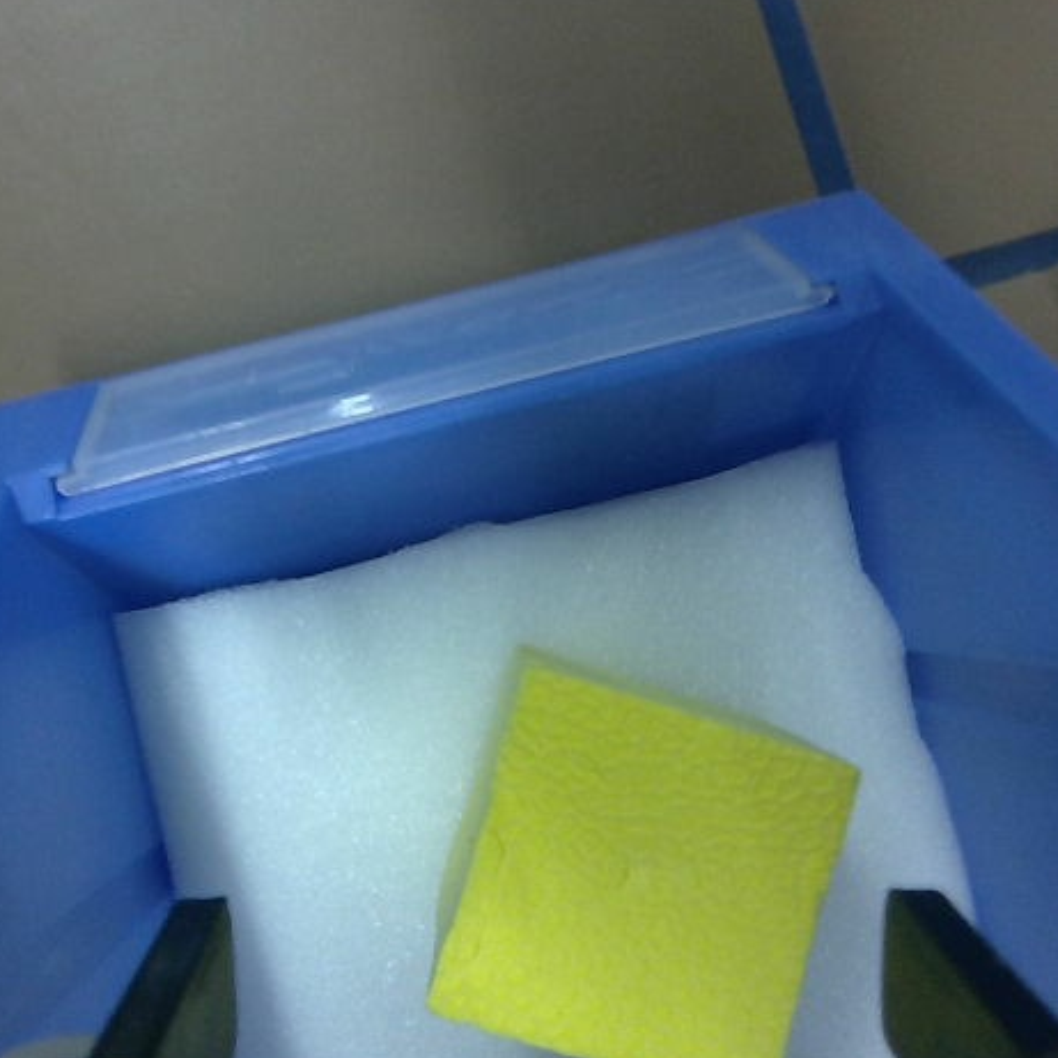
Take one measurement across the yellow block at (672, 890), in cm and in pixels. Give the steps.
Physical span: about 6.0 cm
Edge pixels: (479, 836), (815, 931)
Apparent span = sqrt((815 - 479)^2 + (931 - 836)^2) = 349 px
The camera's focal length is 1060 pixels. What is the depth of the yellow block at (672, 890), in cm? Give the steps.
Depth = focal length * physical span / apparent span = 1060 * 6.0 / 349 = 18.2 cm
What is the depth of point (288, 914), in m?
0.245
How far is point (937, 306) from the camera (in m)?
0.199
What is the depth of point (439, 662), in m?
0.247
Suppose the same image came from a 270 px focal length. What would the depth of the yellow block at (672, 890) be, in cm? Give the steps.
Depth = focal length * physical span / apparent span = 270 * 6.0 / 349 = 4.6 cm
